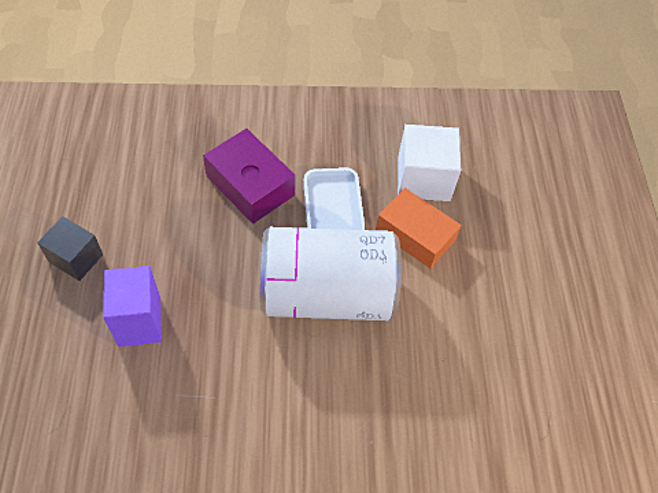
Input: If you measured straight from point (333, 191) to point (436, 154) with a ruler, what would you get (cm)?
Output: 10.2 cm
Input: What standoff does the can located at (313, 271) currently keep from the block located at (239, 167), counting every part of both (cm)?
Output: 3.7 cm
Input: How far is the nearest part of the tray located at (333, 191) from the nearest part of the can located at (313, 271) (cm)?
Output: 1.9 cm
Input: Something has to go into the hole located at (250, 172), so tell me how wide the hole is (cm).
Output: 1.7 cm
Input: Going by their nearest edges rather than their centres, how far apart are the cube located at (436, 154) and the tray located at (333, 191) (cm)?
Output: 3.6 cm
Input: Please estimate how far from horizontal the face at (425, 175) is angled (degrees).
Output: 90°
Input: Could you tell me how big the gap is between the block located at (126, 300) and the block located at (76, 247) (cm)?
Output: 4.2 cm
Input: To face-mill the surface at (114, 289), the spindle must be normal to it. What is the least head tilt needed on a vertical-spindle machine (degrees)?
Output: 0°
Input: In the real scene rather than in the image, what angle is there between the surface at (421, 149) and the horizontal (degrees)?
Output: 0°
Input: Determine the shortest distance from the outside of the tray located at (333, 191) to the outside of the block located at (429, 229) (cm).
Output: 1.1 cm
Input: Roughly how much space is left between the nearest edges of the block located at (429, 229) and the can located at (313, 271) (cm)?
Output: 2.1 cm
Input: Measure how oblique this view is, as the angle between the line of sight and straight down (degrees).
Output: 31°
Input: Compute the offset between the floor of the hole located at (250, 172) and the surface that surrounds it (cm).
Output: 0.3 cm
